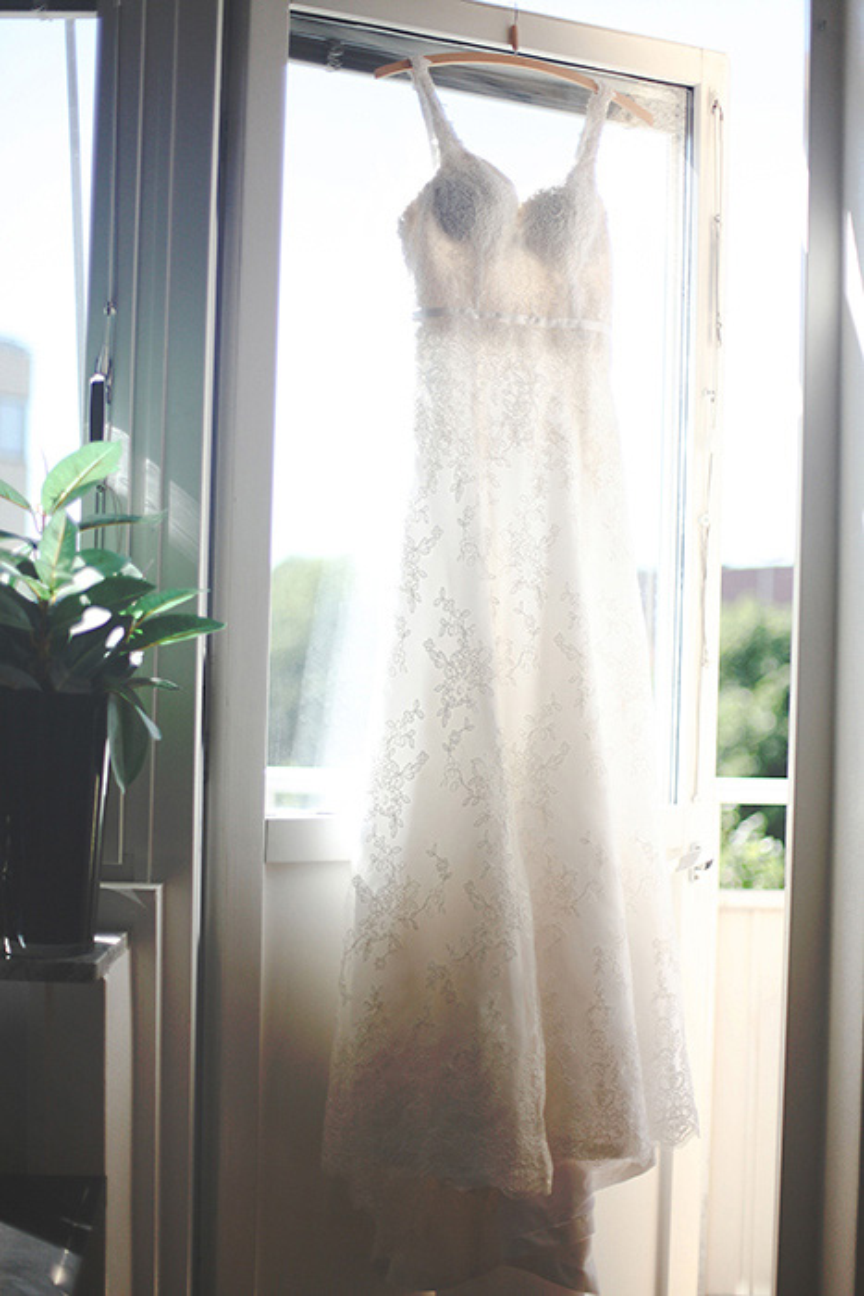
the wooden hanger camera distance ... 262 cm
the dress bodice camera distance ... 255 cm
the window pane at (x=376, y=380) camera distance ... 268 cm
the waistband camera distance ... 253 cm
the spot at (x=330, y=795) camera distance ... 267 cm
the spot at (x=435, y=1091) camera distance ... 240 cm
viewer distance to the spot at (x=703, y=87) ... 281 cm
